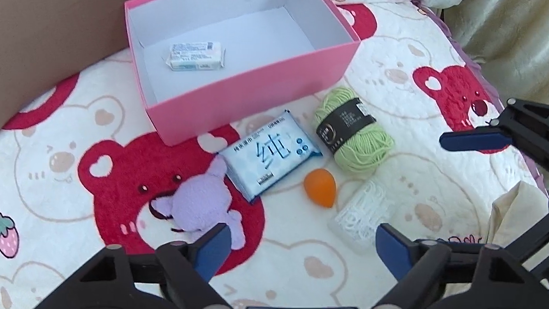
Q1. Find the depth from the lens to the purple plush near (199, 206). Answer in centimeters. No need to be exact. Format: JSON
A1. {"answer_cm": 32}

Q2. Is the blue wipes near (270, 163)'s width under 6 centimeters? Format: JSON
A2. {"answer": false}

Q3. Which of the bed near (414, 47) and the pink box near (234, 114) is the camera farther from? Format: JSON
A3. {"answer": "bed"}

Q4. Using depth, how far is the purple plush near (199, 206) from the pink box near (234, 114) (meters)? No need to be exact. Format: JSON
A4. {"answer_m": 0.14}

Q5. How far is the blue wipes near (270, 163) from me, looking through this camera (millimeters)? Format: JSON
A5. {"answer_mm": 380}

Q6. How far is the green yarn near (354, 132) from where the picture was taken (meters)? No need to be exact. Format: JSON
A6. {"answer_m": 0.36}

